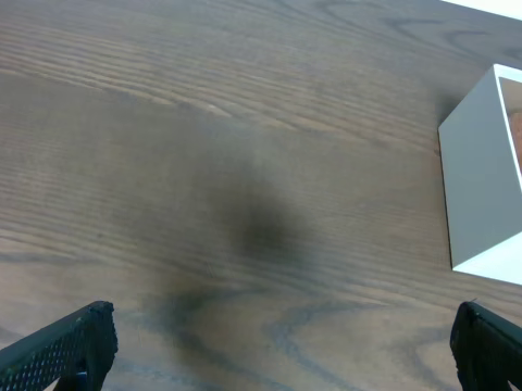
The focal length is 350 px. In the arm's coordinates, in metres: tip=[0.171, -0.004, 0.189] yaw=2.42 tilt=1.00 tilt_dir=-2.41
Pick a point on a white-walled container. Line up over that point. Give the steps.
White-walled container: pixel (509, 250)
Spot straight below the gripper: (227, 373)
Offset right in the picture ~ 0.218 m
Offset up in the picture ~ 0.090 m
Picture right, in the arm's axes = (cos(yaw), sin(yaw)) = (cos(2.42), sin(2.42)) = (-0.751, 0.661)
Picture up, in the arm's axes = (-sin(yaw), cos(yaw)) = (-0.661, -0.751)
Move = offset right * picture right + offset up * picture up = 0.218 * (-0.751, 0.661) + 0.090 * (-0.661, -0.751) = (-0.223, 0.077) m
Target = tip + move = (0.171, -0.004) + (-0.223, 0.077) = (-0.052, 0.073) m
Length of the move = sqrt((-0.223)**2 + 0.077**2) = 0.236 m
Lined up before moving (within 0.02 m)? 0.236 >= 0.02, so no
